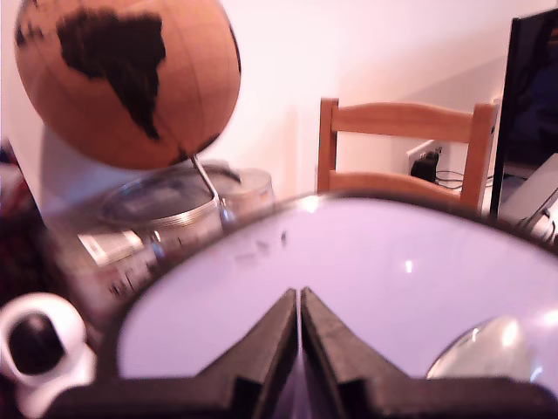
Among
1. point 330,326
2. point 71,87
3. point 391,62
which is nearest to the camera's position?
point 330,326

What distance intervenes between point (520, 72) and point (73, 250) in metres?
0.849

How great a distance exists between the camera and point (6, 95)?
1.626 feet

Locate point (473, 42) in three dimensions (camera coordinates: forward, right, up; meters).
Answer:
(1.265, 0.611, 0.530)

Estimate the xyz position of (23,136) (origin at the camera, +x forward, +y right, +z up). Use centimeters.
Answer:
(52.1, -33.9, 9.5)

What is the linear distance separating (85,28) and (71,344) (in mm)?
299

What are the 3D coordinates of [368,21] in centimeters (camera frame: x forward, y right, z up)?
(90.4, 19.6, 42.6)

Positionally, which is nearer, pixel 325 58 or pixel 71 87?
pixel 71 87

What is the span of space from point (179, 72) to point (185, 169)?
25.7cm

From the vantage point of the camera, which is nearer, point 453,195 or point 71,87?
point 71,87

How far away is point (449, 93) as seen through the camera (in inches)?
49.06

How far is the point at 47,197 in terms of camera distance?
560mm

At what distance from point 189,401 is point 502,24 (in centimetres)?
167.4

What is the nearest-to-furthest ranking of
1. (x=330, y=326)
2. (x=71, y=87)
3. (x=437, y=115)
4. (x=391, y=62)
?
1. (x=330, y=326)
2. (x=71, y=87)
3. (x=437, y=115)
4. (x=391, y=62)

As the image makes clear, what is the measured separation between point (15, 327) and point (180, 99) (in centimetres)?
26.3

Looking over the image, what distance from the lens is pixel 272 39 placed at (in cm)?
74.1

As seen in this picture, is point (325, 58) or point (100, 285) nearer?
point (100, 285)

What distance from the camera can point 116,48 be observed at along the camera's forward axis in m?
0.361

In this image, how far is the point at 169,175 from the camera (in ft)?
2.018

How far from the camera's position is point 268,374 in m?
0.080

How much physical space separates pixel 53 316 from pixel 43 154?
26.1cm

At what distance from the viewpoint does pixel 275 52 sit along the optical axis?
29.67 inches

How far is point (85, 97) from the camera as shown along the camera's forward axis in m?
0.374
